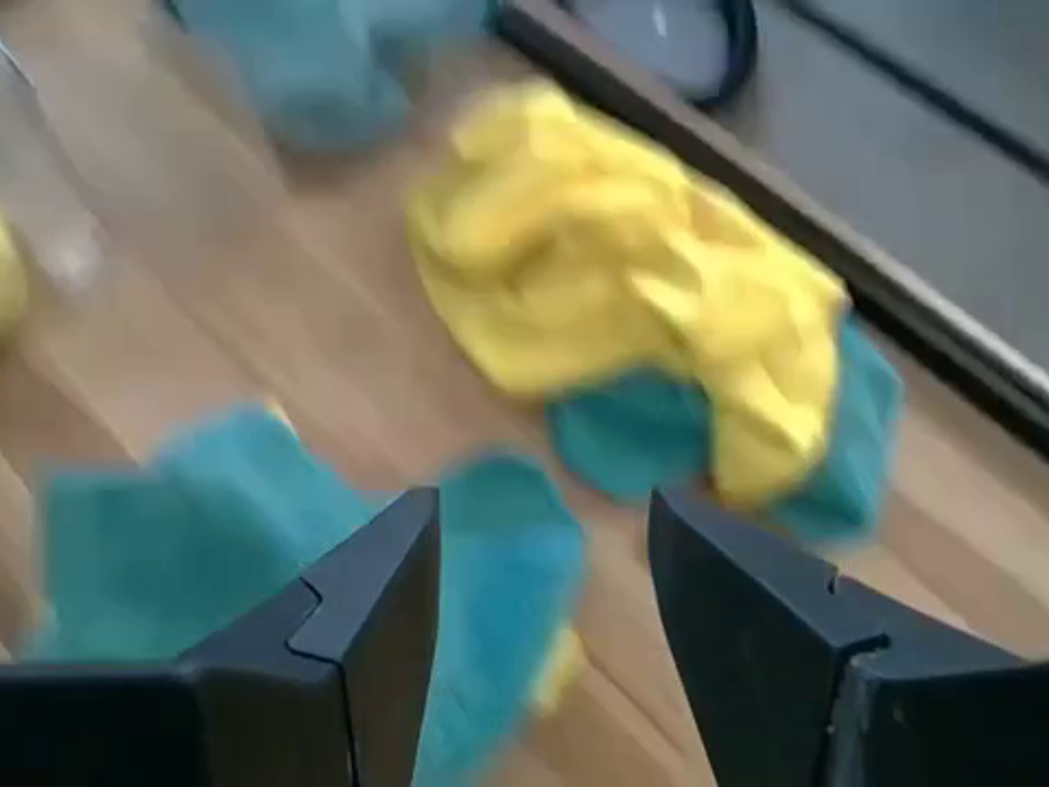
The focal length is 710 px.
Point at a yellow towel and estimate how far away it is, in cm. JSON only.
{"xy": [602, 265], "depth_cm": 34.0}
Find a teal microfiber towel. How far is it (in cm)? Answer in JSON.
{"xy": [180, 536], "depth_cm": 26.9}
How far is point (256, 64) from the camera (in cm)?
34.0
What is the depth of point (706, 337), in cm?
31.1
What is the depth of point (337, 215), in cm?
39.5
